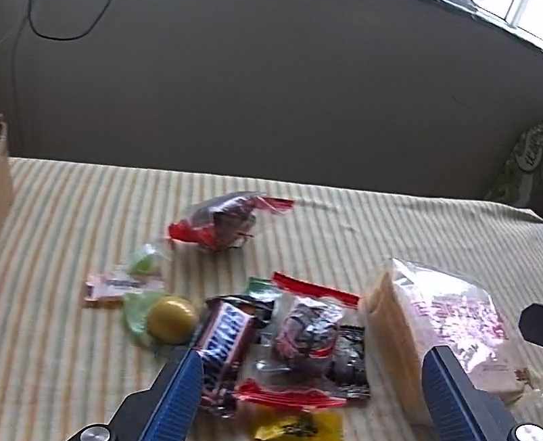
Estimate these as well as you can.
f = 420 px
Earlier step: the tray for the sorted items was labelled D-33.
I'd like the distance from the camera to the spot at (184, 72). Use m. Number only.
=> 0.665
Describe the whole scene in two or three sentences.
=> Several small wrapped items, which look like sweets or snacks, lie in a loose cluster on a striped cloth-like surface, with a larger clear-and-brown package to their right. A plain dark grey surface fills the background. Dark gripper parts are visible along the bottom and right edges.
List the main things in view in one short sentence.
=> There are several small wrapped items, a round yellowish item, a larger brown and clear package, a striped surface, a dark grey backdrop and dark gripper parts.
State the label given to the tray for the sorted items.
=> D-33
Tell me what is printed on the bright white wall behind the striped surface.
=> The backdrop behind the striped surface is dark grey rather than bright white, and no print is visible on it.
